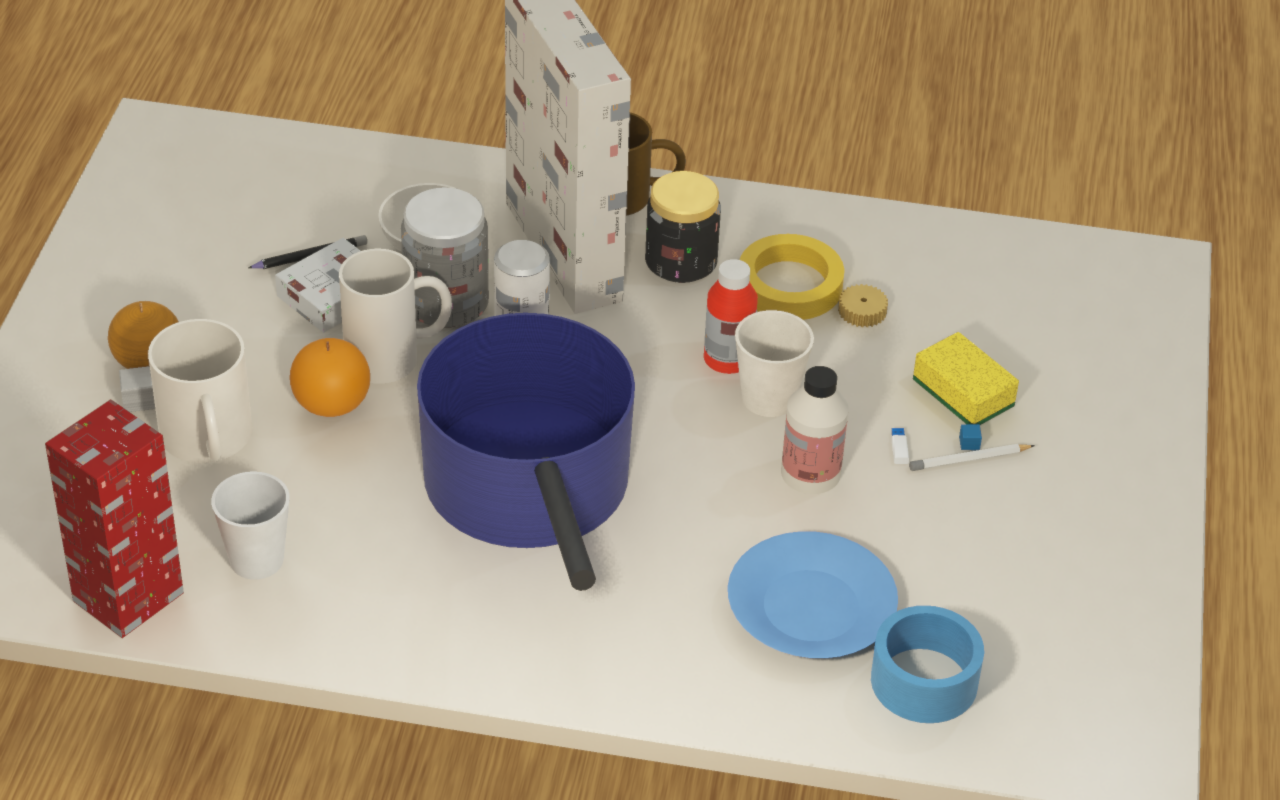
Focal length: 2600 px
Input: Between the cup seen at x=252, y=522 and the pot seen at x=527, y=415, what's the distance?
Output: About 1.0 ft, straight-line.
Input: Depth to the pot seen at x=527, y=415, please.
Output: 8.3 ft.
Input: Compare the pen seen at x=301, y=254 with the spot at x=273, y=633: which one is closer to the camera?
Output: The spot at x=273, y=633 is in front.
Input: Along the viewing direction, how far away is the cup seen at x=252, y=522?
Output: Maybe 7.8 ft.
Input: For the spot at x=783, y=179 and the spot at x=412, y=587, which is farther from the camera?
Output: That would be the spot at x=783, y=179.
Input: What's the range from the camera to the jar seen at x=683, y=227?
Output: Estimated at 8.6 ft.
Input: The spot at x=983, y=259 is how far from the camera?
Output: 8.9 ft from the camera.
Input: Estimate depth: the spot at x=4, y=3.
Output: 13.7 ft from the camera.
